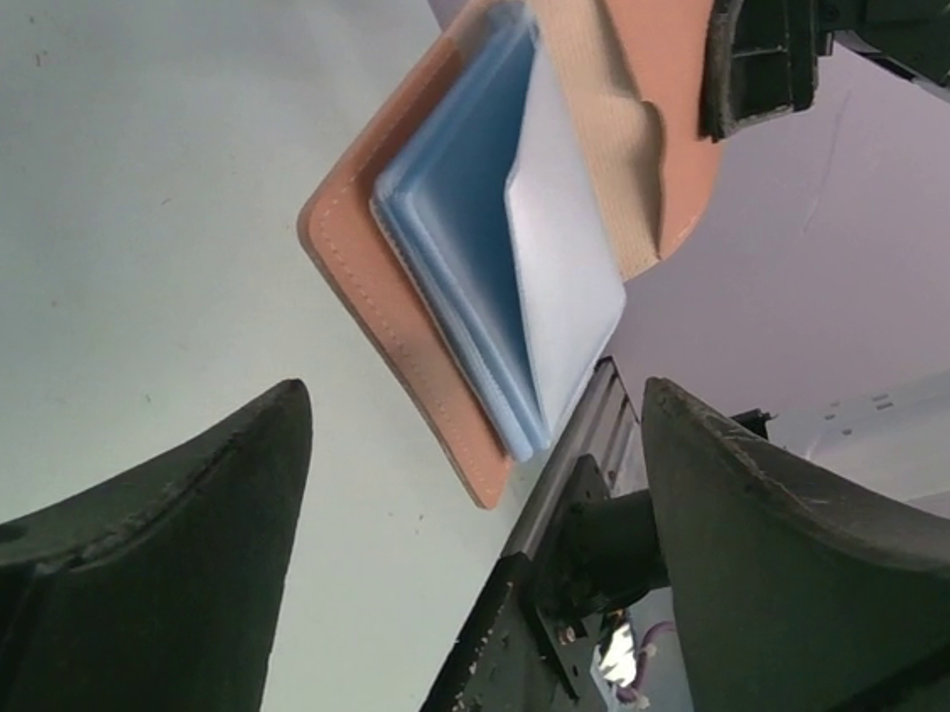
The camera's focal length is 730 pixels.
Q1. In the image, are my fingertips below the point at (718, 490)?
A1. nope

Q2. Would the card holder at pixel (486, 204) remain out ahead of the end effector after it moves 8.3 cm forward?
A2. nope

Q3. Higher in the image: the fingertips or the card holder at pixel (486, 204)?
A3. the card holder at pixel (486, 204)

